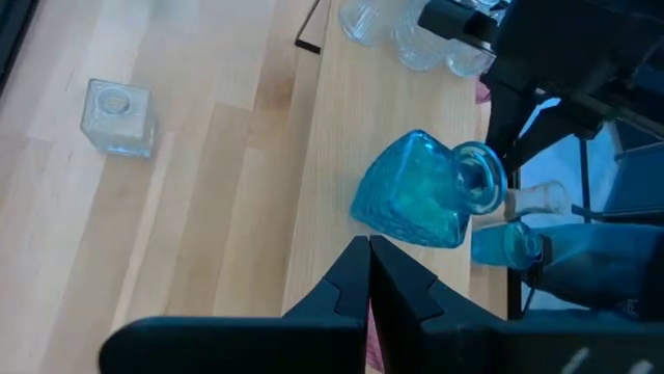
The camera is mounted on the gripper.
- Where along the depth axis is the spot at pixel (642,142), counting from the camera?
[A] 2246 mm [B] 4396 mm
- [A] 2246 mm
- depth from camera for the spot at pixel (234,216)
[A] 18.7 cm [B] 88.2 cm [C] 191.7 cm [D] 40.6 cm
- [D] 40.6 cm
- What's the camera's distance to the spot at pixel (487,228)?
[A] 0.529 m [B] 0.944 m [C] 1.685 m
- [A] 0.529 m
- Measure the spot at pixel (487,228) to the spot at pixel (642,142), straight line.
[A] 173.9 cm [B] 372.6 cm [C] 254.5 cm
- [C] 254.5 cm
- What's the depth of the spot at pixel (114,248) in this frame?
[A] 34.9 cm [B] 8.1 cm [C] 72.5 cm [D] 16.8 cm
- [A] 34.9 cm
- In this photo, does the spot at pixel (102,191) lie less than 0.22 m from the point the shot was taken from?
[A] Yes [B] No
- [B] No
